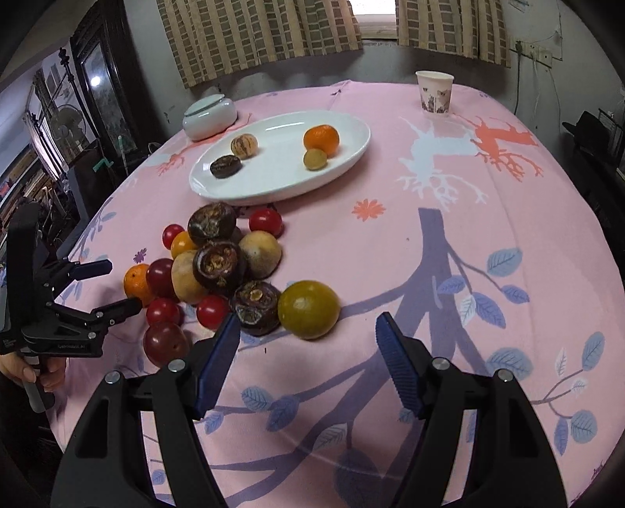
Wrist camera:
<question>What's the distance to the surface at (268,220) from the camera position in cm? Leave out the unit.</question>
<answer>21.9</answer>
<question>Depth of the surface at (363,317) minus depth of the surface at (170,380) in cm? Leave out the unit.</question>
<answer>10.2</answer>
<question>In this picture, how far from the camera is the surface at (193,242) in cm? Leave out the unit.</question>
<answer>19.3</answer>
